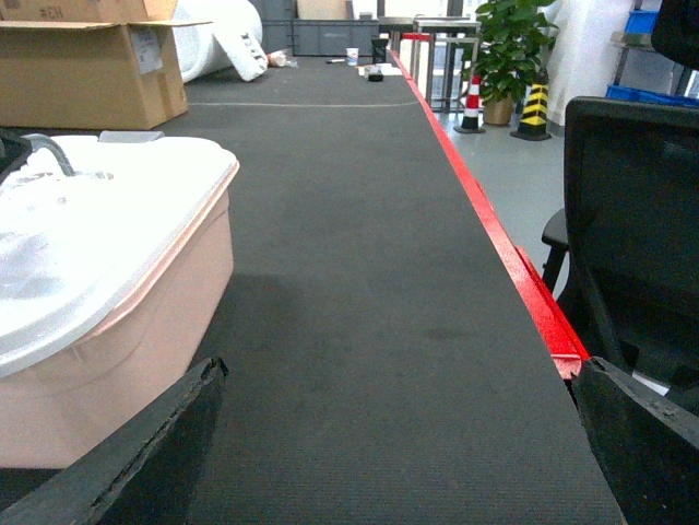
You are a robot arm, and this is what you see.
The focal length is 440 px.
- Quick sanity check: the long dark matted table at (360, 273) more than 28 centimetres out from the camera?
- Yes
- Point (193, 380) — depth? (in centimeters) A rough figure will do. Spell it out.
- Nine centimetres
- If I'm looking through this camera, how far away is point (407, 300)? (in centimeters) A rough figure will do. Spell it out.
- Fifty centimetres
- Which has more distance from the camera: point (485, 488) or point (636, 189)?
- Point (636, 189)
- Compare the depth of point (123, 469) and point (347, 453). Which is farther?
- Point (347, 453)
